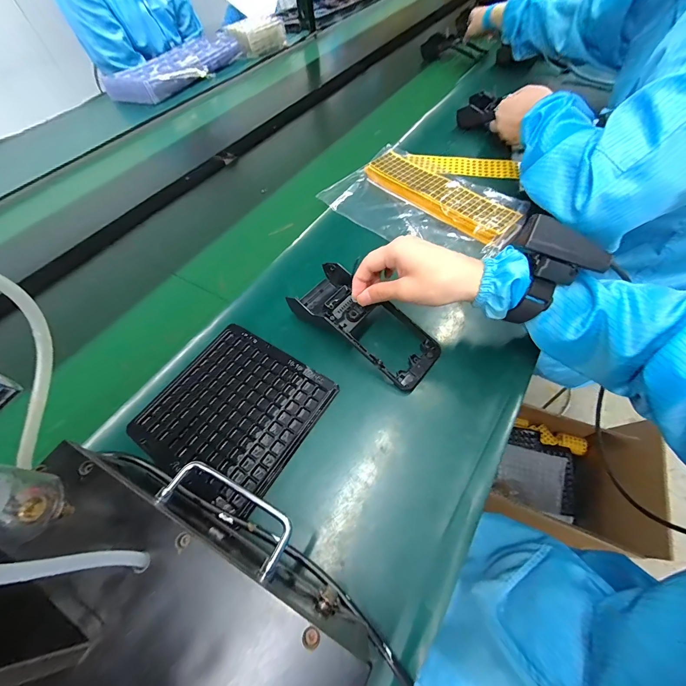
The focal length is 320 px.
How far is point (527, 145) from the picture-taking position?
473 mm

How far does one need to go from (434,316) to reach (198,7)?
8.864ft

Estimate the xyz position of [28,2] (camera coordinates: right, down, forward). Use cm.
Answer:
(-155.9, -169.1, 156.9)

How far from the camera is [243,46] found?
3.382 feet

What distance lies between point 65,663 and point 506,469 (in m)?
0.886

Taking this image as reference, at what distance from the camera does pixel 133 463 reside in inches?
10.45

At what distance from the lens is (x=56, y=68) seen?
176.4 centimetres

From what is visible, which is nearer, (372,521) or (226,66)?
(372,521)

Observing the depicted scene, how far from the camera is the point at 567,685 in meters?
0.294

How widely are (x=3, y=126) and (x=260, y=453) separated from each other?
2.621 meters

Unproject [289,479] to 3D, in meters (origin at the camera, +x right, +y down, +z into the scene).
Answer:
(-0.051, 0.129, 0.301)

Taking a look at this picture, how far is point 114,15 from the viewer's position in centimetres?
105.8

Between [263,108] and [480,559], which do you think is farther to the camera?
[263,108]

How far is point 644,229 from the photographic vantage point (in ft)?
1.514

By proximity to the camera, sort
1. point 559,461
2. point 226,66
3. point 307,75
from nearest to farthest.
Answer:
point 559,461, point 226,66, point 307,75

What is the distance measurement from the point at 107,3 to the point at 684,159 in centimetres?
162.0

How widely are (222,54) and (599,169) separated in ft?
3.872

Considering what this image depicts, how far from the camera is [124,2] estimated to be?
3.543 ft

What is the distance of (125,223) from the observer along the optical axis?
58.8 centimetres

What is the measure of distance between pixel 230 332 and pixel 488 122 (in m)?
0.626

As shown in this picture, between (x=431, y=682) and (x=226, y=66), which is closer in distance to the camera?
(x=431, y=682)

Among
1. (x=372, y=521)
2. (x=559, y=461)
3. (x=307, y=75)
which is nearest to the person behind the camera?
(x=372, y=521)

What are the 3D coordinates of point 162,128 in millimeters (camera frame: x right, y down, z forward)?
(-532, -633, 933)
